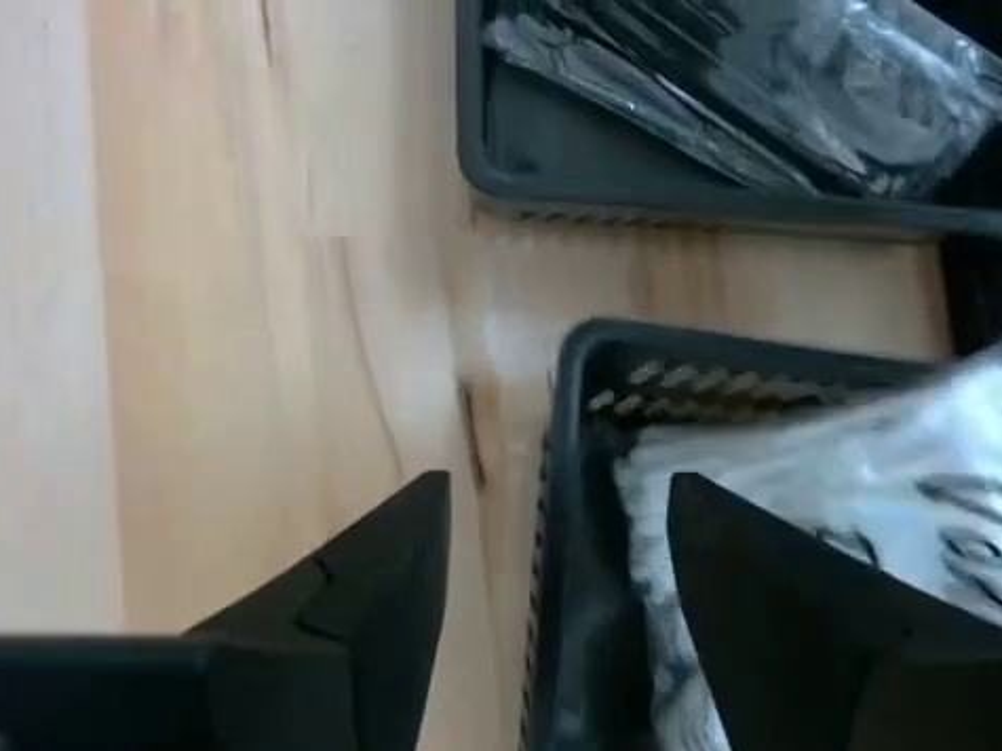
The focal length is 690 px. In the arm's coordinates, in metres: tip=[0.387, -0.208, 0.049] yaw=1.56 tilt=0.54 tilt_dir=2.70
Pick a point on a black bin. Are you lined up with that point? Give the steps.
Black bin: pixel (560, 161)
Where the gripper would land: (482, 487)
Gap right in the picture ≈ 0.019 m
Gap up in the picture ≈ 0.082 m
Picture right, in the arm's axes = (cos(yaw), sin(yaw)) = (cos(1.56), sin(1.56)) = (0.011, 1.000)
Picture up, in the arm's axes = (-sin(yaw), cos(yaw)) = (-1.000, 0.011)
Move = gap right · picture right + gap up · picture up = 0.019 · (0.011, 1.000) + 0.082 · (-1.000, 0.011) = (-0.082, 0.020) m
Target = tip + move = (0.387, -0.208) + (-0.082, 0.020) = (0.305, -0.188) m
Distance to move = √((-0.082)² + 0.020²) = 0.084 m
Lined up (within 0.02 m)? 0.084 ≥ 0.02, so no
